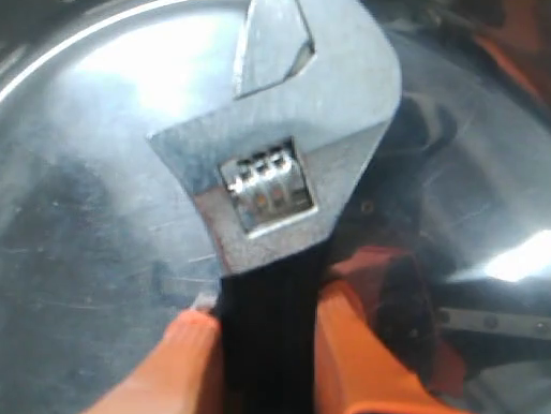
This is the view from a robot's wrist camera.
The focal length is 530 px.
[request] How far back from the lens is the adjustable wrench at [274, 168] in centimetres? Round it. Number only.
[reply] 10
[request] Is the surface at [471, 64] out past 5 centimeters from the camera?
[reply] Yes
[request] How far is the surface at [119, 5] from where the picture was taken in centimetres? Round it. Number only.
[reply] 12
